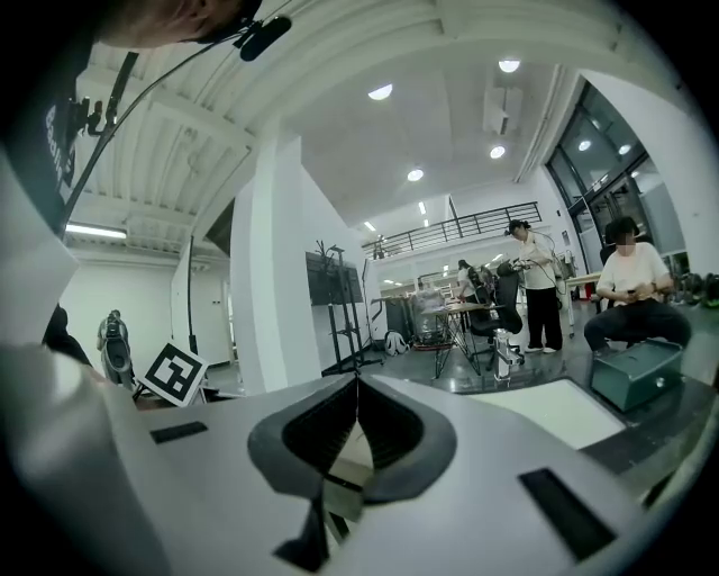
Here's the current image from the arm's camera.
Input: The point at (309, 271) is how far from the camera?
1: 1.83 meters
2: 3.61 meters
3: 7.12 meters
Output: 1
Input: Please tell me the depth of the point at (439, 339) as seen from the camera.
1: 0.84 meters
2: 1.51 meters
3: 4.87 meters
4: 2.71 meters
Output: 4
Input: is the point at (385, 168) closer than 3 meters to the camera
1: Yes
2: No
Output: 2
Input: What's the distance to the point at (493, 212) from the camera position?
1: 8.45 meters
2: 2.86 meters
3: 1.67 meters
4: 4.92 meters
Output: 4
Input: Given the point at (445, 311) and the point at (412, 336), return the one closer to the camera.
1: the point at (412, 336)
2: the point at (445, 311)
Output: 2
